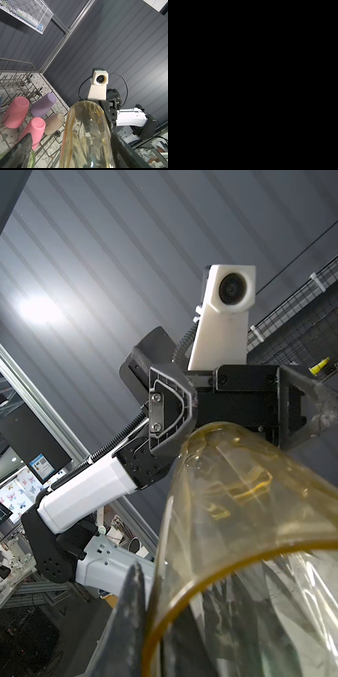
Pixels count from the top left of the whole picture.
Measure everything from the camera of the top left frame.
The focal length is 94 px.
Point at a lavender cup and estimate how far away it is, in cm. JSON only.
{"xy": [43, 106], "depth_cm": 47.4}
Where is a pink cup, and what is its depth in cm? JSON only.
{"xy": [15, 112], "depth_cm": 35.6}
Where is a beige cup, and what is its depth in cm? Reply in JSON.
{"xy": [54, 123], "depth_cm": 45.2}
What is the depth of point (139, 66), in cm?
69.4
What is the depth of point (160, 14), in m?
0.62
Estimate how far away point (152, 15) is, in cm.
63.7
